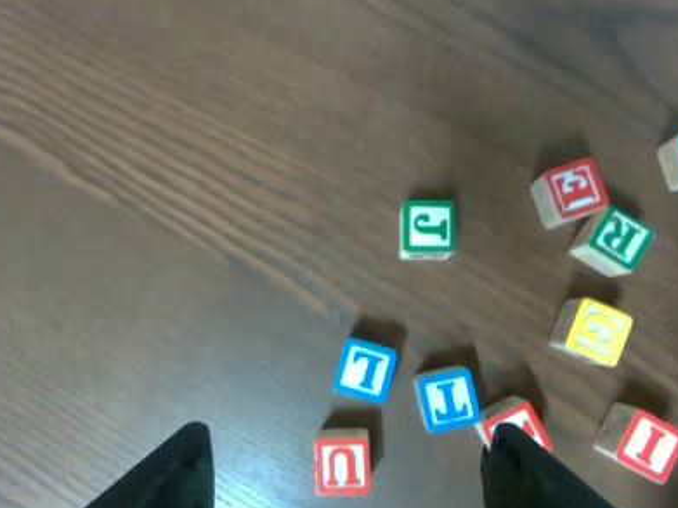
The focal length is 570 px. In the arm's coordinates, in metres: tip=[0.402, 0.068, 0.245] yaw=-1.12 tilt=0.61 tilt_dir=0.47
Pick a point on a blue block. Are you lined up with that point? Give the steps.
Blue block: pixel (368, 359)
Going straight down, the gripper lands at: (346, 378)
Gap right in the picture ~ 0.012 m
Gap up in the picture ~ 0.010 m
Picture right, in the arm's axes = (cos(yaw), sin(yaw)) = (cos(-1.12), sin(-1.12)) = (0.436, -0.900)
Picture up, in the arm's axes = (-sin(yaw), cos(yaw)) = (0.900, 0.436)
Move = gap right * picture right + gap up * picture up = 0.012 * (0.436, -0.900) + 0.010 * (0.900, 0.436) = (0.014, -0.006) m
Goal = tip + move = (0.402, 0.068) + (0.014, -0.006) = (0.416, 0.062) m
Distance to move = sqrt(0.014**2 + (-0.006)**2) = 0.015 m
Lined up (within 0.02 m)? 0.015 < 0.02, so yes
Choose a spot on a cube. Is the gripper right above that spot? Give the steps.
Cube: pixel (569, 189)
Going straight down, the gripper lands at: (346, 378)
Gap right in the picture ~ 0.127 m
Gap up in the picture ~ 0.109 m
Picture right, in the arm's axes = (cos(yaw), sin(yaw)) = (cos(-1.12), sin(-1.12)) = (0.436, -0.900)
Picture up, in the arm's axes = (-sin(yaw), cos(yaw)) = (0.900, 0.436)
Move = gap right * picture right + gap up * picture up = 0.127 * (0.436, -0.900) + 0.109 * (0.900, 0.436) = (0.153, -0.067) m
Goal = tip + move = (0.402, 0.068) + (0.153, -0.067) = (0.555, 0.001) m
Distance to move = sqrt(0.153**2 + (-0.067)**2) = 0.167 m
Lined up (within 0.02 m)? 0.167 >= 0.02, so no
